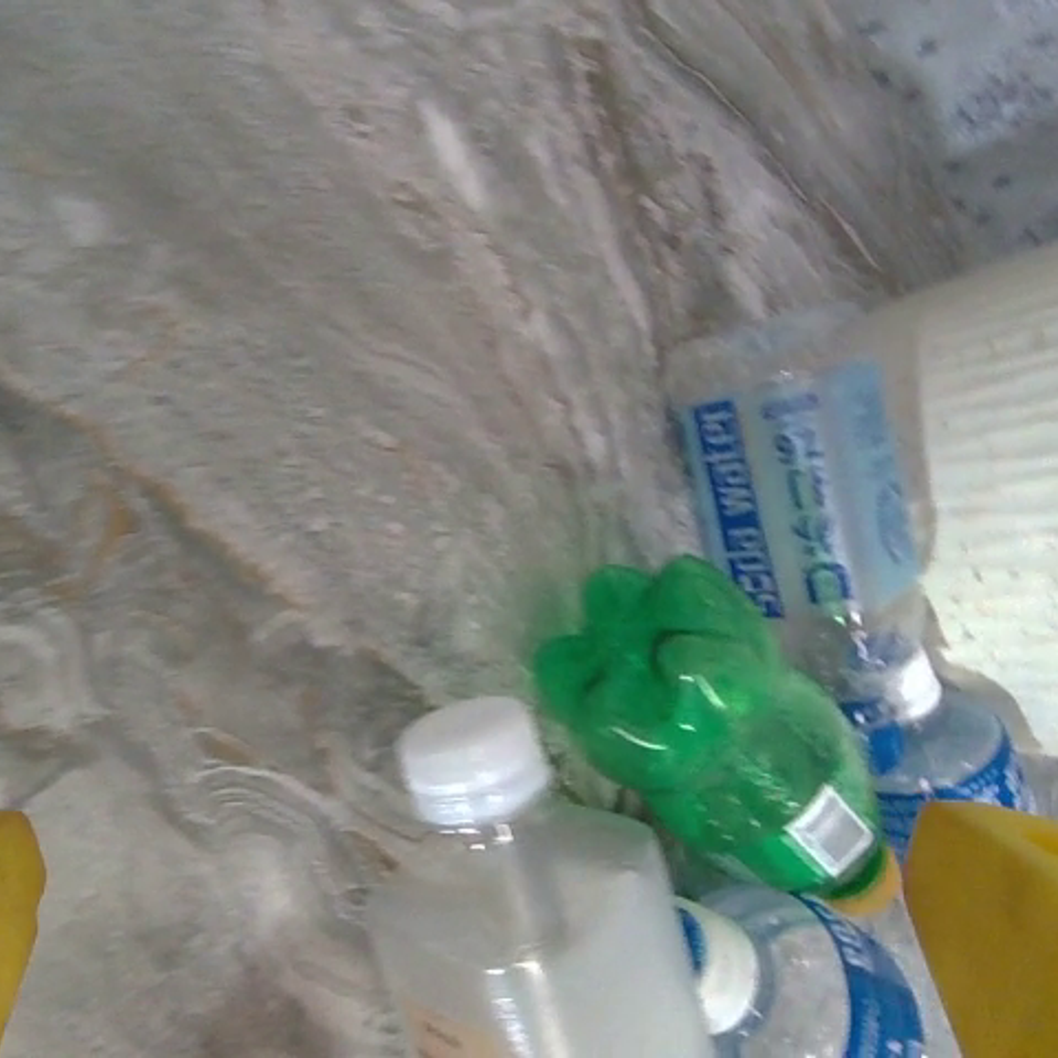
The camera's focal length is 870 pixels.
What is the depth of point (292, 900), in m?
0.193
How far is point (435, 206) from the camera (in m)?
0.241
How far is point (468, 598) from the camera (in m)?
0.235
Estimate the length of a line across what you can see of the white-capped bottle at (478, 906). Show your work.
Actual size: about 6.8 cm
Edges: (371, 935), (663, 859)
Size in the image = sqrt((663 - 371)^2 + (935 - 859)^2) = 302 px
